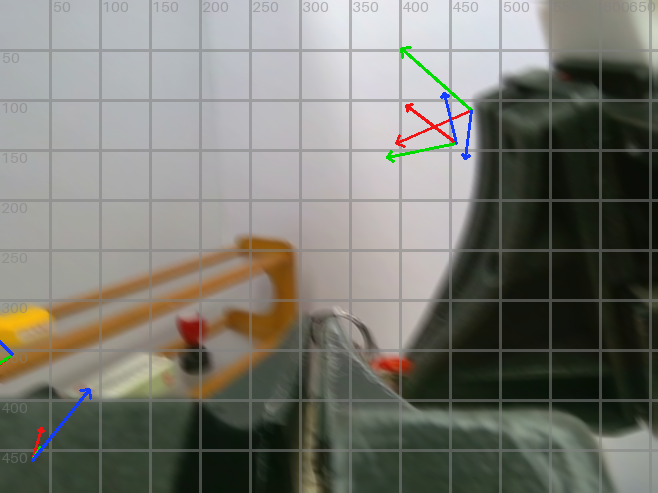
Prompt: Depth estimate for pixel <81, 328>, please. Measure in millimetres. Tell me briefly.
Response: About 417 millimeters.

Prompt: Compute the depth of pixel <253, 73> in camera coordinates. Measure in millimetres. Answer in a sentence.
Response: I'd say 736 millimeters.

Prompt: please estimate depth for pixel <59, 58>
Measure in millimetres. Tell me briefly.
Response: About 552 millimeters from the camera.

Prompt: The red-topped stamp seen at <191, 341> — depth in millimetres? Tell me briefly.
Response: Somewhere near 607 millimeters.

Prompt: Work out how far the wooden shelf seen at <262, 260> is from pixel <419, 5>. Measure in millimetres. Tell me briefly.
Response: approx 410 millimeters

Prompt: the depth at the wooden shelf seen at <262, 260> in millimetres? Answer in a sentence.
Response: The depth is 637 millimeters.

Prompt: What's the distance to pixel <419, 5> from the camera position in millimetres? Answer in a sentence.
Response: The depth is 586 millimeters.

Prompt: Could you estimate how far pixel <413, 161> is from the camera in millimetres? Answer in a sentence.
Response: It's roughly 632 millimeters from the lens.

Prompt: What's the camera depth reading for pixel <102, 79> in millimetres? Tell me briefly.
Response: Roughly 600 millimeters.

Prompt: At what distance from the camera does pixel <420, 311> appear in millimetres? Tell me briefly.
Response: About 671 millimeters.

